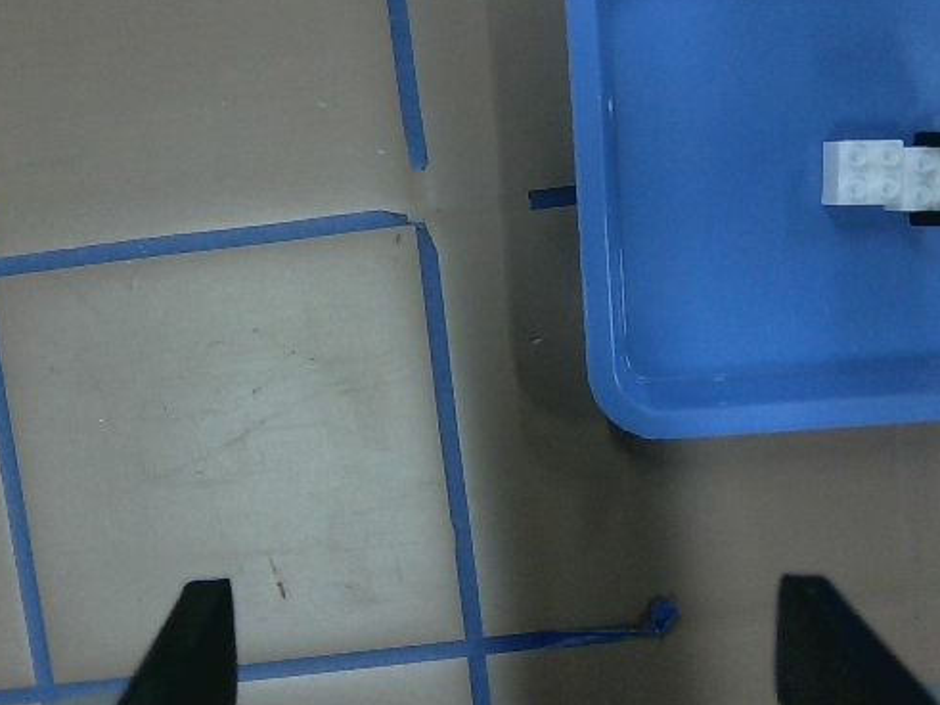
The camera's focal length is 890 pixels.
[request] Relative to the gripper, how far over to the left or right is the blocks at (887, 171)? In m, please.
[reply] About 0.209 m to the right, I think.
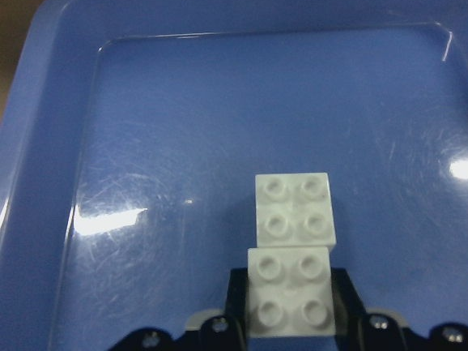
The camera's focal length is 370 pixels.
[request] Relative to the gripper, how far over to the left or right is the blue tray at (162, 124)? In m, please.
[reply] About 0.065 m to the left, I think.
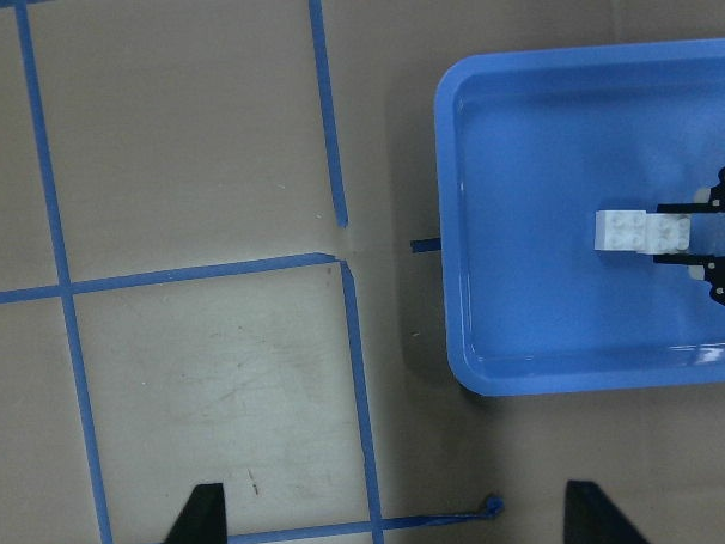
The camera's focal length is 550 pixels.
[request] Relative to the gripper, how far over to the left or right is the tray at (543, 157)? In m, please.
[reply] About 0.143 m to the right, I think.
